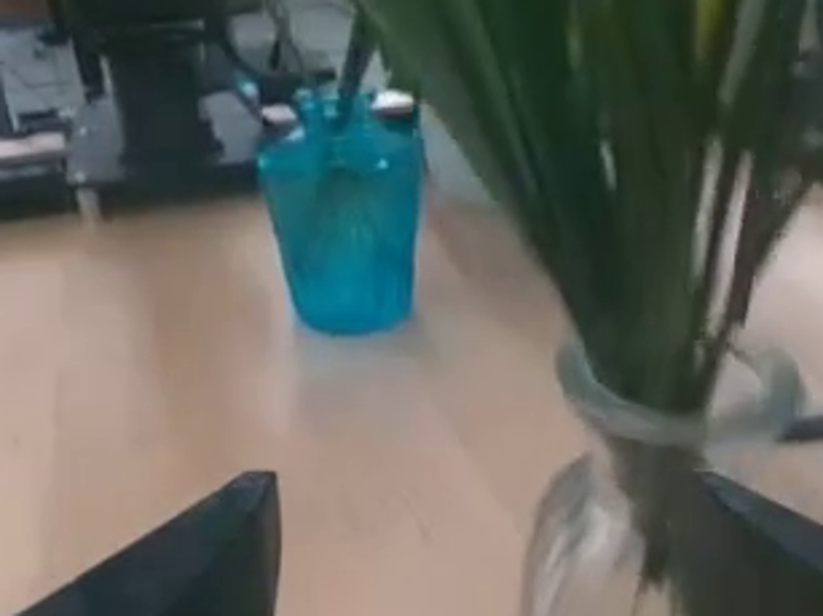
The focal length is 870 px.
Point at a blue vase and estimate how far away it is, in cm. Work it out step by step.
Pixel: (339, 172)
Edge pixels: (340, 127), (340, 333)
Span in the image = 333 - 127 = 206 px
True span ≈ 8.6 cm
Distance from the camera = focal length * true span / span in the image = 870 * 8.6 / 206 = 36.3 cm
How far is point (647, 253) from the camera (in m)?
0.117
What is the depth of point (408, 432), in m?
0.313
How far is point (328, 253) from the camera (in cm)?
36.1
